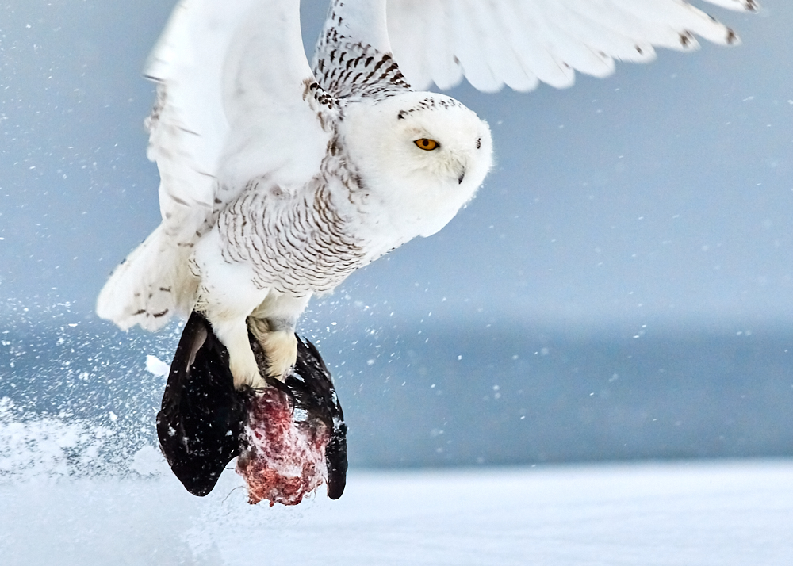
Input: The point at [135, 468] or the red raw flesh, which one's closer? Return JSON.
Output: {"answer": "red raw flesh"}
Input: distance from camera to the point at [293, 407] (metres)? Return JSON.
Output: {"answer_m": 1.32}
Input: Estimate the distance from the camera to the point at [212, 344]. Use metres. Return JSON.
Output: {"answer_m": 1.27}
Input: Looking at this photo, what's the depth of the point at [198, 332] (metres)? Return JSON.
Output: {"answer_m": 1.27}
